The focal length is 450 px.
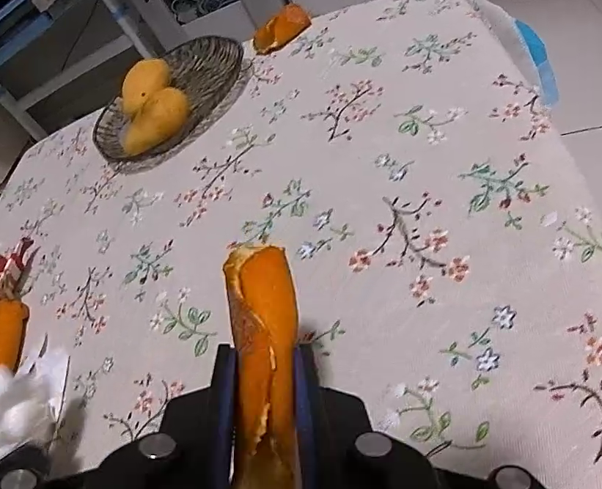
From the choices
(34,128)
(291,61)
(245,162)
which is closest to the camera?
(245,162)

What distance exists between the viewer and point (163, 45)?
1.132m

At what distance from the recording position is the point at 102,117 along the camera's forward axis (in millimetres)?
374

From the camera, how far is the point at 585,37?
0.813m

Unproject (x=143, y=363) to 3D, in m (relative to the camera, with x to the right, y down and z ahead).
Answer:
(-0.080, 0.061, 0.214)

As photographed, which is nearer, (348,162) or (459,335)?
(459,335)

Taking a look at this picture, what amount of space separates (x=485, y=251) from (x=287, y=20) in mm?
259

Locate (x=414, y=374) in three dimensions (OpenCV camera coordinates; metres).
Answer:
(0.042, 0.048, 0.158)

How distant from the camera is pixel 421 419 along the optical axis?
147 millimetres

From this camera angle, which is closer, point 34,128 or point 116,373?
point 116,373

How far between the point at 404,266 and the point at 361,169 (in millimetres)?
66

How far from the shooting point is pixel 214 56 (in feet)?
1.166

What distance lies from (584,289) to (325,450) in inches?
4.96

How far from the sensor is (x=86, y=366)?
22.8cm

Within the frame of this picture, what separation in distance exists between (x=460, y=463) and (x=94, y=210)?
0.978 ft

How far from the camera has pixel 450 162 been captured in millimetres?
209

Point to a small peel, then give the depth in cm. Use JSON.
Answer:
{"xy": [282, 26], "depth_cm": 33.7}

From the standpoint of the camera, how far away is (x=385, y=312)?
179 mm
